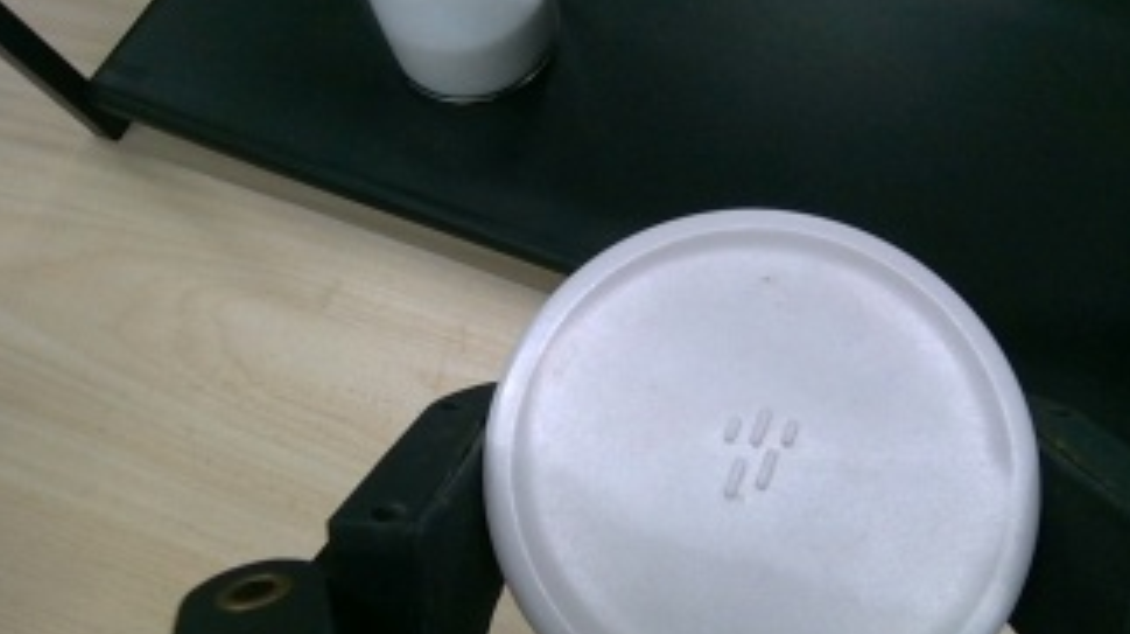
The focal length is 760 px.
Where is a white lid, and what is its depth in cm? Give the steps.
Position in the image: (760, 453)
Edges: (489, 467), (1037, 499)
Size in the image = sqrt((1037 - 489)^2 + (499 - 467)^2) = 549 px
True size: about 5.5 cm
Distance from the camera = focal length * true size / size in the image = 760 * 5.5 / 549 = 7.6 cm
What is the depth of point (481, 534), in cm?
8.0
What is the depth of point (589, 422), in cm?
7.8
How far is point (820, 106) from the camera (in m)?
0.24
